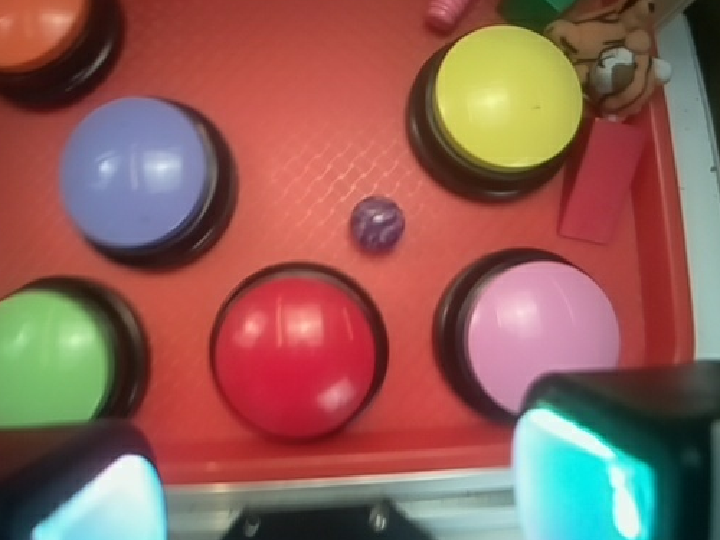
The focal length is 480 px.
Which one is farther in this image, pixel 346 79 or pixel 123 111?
pixel 346 79

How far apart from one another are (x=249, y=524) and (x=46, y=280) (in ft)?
0.51

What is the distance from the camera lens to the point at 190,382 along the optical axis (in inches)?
9.22

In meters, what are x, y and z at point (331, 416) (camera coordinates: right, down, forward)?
(-0.012, 0.066, 0.211)

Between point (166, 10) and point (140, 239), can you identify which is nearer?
point (140, 239)

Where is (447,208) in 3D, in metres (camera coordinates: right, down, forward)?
(0.045, -0.032, 0.248)

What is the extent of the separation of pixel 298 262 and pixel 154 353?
0.09 metres

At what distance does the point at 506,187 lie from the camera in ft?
0.77

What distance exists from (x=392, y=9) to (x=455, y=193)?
108 mm

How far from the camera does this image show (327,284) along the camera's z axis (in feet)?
0.71

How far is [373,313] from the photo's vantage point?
0.23 metres

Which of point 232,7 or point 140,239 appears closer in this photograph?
point 140,239

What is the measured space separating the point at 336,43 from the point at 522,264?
15.1cm

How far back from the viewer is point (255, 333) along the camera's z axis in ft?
0.67

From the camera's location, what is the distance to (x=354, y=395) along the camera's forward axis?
0.694ft

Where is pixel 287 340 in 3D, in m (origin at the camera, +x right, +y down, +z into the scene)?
(-0.031, 0.031, 0.204)

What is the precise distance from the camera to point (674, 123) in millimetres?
265

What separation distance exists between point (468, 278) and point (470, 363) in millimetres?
42

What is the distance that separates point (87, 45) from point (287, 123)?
4.29 inches

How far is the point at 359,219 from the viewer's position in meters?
0.22

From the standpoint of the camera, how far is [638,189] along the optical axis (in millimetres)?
252
